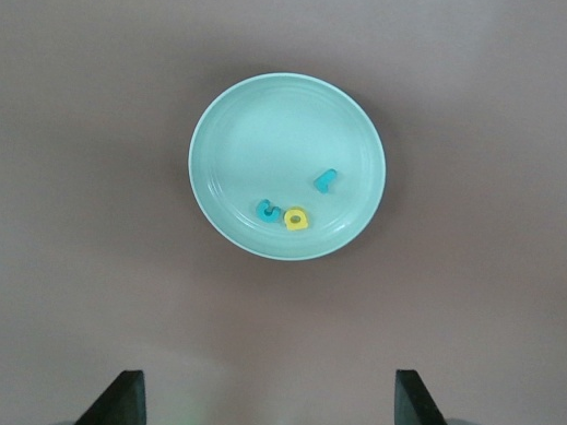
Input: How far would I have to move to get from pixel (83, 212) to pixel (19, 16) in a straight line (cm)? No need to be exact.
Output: 21 cm
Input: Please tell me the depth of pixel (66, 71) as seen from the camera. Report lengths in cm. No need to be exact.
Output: 43 cm
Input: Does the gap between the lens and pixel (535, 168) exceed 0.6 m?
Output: nope
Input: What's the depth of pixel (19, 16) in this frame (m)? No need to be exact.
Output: 0.41 m
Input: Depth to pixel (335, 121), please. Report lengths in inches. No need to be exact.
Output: 16 in
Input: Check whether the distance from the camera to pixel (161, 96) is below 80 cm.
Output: yep
